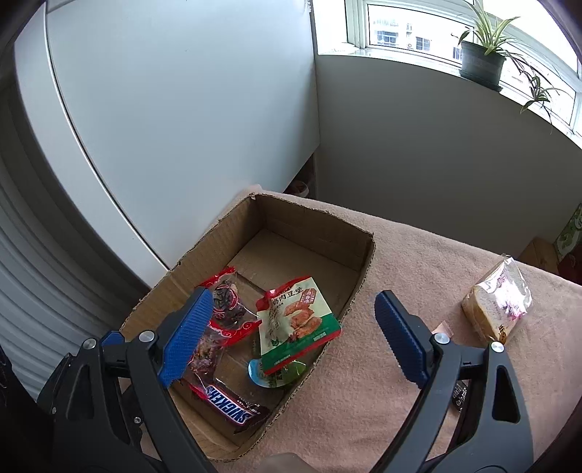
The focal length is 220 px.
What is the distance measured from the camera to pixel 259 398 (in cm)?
16.5

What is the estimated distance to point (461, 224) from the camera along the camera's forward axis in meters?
0.66

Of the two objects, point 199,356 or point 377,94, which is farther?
point 377,94

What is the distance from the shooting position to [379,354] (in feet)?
0.63

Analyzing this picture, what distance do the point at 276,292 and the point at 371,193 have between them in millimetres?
660

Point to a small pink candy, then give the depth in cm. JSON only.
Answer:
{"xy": [444, 328], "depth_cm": 19.2}

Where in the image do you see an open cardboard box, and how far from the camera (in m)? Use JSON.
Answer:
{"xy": [313, 218], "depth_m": 0.255}

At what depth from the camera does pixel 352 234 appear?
0.23 metres

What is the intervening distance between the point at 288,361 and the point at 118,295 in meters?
0.37

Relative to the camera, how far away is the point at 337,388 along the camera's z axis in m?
0.17

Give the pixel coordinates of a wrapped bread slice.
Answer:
(498, 306)

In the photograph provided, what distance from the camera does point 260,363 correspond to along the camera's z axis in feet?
0.60

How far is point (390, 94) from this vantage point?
501 millimetres

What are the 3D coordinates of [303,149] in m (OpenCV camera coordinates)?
(0.033, -0.235, 0.627)

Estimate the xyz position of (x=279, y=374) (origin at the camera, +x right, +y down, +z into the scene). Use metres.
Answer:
(-0.011, 0.128, 0.170)

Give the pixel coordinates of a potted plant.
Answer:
[480,62]

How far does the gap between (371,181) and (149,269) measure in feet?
2.33

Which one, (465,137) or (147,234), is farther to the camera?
(465,137)

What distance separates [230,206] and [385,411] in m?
0.37

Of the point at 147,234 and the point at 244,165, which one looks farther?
the point at 244,165

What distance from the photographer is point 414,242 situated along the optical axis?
27.5 cm

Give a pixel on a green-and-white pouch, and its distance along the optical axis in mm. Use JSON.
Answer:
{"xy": [298, 320], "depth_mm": 181}
